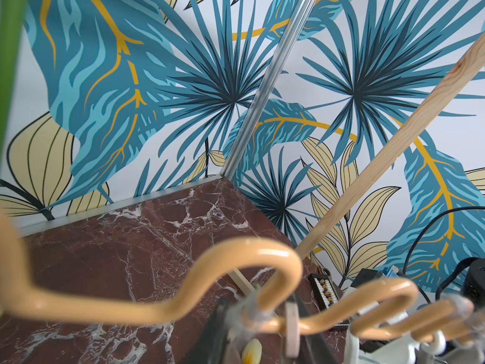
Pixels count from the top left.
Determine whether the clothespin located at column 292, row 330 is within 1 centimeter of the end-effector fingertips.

No.

